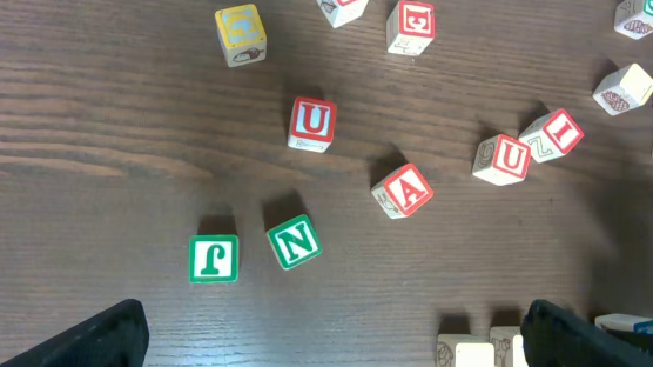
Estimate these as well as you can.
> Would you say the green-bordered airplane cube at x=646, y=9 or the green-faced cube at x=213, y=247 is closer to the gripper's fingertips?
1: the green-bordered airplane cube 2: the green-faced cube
2
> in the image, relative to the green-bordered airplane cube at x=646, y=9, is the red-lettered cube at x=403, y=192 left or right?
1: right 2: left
2
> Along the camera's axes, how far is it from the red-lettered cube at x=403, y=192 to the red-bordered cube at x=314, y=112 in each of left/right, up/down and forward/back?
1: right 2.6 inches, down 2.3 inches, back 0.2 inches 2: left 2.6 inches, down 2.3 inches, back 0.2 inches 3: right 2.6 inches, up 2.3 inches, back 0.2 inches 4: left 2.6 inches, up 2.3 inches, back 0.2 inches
4
